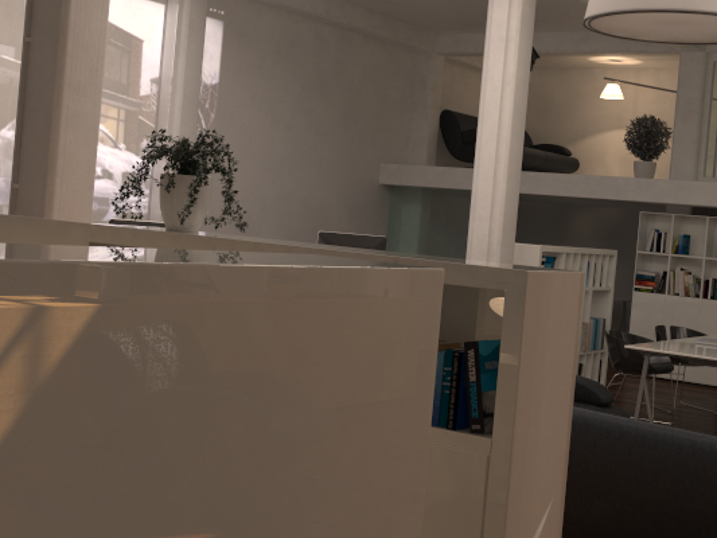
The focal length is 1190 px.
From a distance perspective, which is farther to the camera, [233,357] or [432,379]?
[432,379]

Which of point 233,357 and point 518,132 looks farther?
point 518,132

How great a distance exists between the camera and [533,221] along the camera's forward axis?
2391 centimetres

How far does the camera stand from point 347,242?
15090 millimetres

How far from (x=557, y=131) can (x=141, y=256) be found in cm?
2131

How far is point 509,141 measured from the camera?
12848mm

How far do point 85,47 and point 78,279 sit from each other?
5.44m

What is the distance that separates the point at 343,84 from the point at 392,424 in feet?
51.7

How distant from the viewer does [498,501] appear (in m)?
4.47

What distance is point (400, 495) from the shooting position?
3790 mm

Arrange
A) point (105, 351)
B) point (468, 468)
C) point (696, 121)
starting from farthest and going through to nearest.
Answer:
point (696, 121)
point (468, 468)
point (105, 351)

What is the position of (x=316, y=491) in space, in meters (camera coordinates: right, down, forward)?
(-0.12, 0.63, 3.40)

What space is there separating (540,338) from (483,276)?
1.07 ft

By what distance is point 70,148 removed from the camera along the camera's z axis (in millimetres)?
7651

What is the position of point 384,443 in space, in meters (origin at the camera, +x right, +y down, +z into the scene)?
(0.08, 0.53, 3.68)

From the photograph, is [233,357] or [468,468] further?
[468,468]

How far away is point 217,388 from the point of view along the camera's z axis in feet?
9.79

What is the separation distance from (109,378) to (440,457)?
218cm

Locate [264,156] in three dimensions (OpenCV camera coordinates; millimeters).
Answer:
(-1389, -1658, 17539)

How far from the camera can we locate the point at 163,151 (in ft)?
19.1

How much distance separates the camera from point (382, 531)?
3.72 meters

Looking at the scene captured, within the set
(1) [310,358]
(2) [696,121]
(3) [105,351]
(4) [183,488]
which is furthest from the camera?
(2) [696,121]

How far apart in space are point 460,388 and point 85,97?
4.11 metres
